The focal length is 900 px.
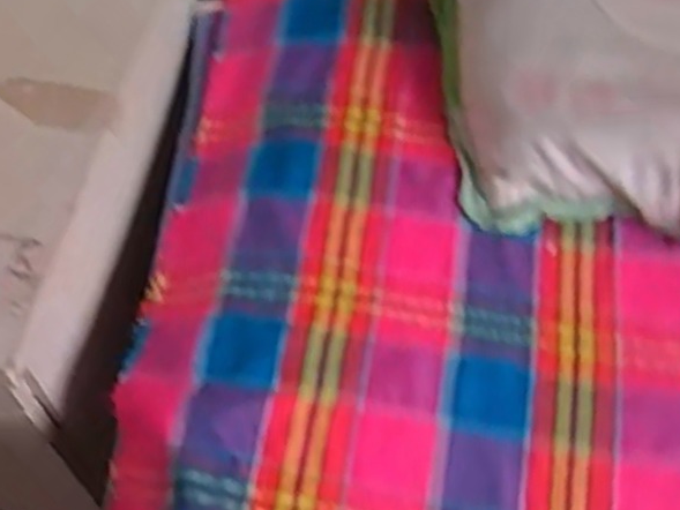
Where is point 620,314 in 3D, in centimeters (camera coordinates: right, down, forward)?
(21.6, 4.7, 70.8)

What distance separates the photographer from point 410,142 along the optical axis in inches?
30.95

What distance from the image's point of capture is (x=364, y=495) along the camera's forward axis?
619mm

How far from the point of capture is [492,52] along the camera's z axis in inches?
30.82

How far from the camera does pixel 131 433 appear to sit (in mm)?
665

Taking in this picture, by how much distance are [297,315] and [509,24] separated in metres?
0.31

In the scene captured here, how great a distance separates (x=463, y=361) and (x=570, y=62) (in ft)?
0.86

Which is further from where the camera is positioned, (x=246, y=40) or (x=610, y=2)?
(x=246, y=40)

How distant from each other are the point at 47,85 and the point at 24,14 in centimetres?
7.6

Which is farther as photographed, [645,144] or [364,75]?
[364,75]

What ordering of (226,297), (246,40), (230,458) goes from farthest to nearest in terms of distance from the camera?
(246,40)
(226,297)
(230,458)

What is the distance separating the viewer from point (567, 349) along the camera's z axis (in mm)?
693

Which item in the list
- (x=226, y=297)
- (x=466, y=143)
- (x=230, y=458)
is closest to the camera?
(x=230, y=458)

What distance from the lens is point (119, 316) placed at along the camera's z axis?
2.610 ft

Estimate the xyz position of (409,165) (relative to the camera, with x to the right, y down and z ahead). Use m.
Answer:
(0.057, -0.075, 0.772)

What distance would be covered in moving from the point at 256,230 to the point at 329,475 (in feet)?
0.71

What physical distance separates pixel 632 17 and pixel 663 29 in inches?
1.00

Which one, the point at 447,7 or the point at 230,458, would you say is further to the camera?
the point at 447,7

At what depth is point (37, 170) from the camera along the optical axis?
24.54 inches

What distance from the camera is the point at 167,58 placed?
0.87 meters

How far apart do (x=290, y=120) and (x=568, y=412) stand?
0.35 meters

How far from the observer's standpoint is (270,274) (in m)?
0.71

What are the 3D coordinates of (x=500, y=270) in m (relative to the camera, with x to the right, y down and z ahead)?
(0.127, 0.014, 0.727)
